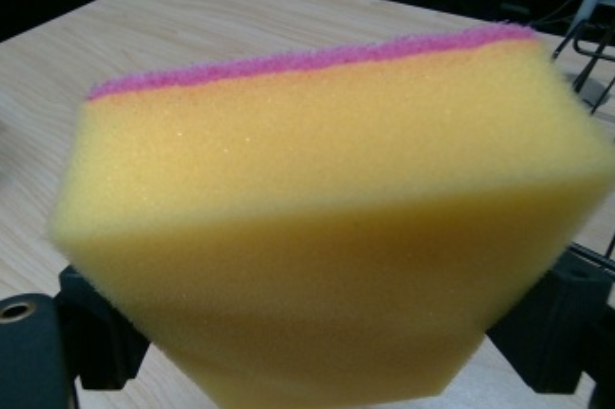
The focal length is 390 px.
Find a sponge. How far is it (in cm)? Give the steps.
Pixel: (326, 200)
Endpoints: (73, 263), (610, 189)
Apparent size = sqrt((610 - 73)^2 + (263 - 189)^2) = 542 px
Actual size: about 5.7 cm
Depth = focal length * actual size / apparent size = 390 * 5.7 / 542 = 4.1 cm
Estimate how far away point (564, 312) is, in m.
0.066
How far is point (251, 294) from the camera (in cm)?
5.1
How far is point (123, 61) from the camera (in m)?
0.399
